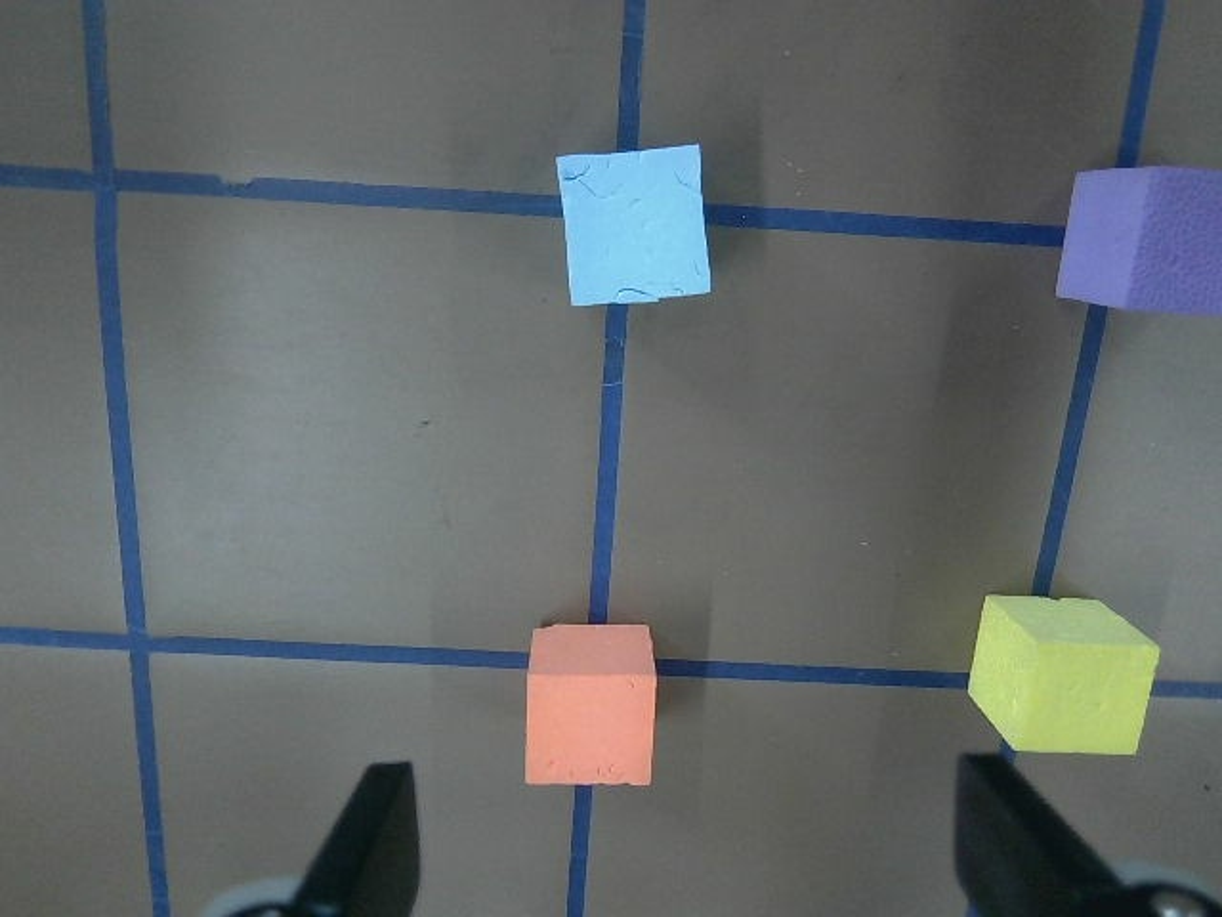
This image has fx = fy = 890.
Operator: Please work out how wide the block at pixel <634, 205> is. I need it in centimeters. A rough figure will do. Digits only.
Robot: 6
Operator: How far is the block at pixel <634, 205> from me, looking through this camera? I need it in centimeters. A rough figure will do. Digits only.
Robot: 36
